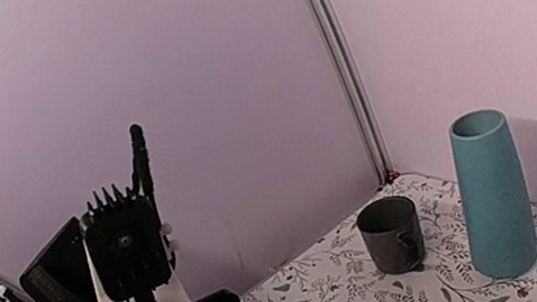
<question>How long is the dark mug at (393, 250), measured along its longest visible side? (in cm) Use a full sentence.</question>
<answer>The estimate for the length of the dark mug at (393, 250) is 11.7cm.</answer>
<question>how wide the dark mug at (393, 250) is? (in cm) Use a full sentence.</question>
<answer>A grasp on the dark mug at (393, 250) requires a jaw opening of about 7.9cm.</answer>
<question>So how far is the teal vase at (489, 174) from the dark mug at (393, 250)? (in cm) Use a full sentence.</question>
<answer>The distance from the teal vase at (489, 174) to the dark mug at (393, 250) is 19.4cm.</answer>
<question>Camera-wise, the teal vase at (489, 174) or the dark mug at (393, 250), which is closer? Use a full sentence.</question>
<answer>Of the teal vase at (489, 174) and the dark mug at (393, 250), the one in front from the camera's view is the teal vase.</answer>
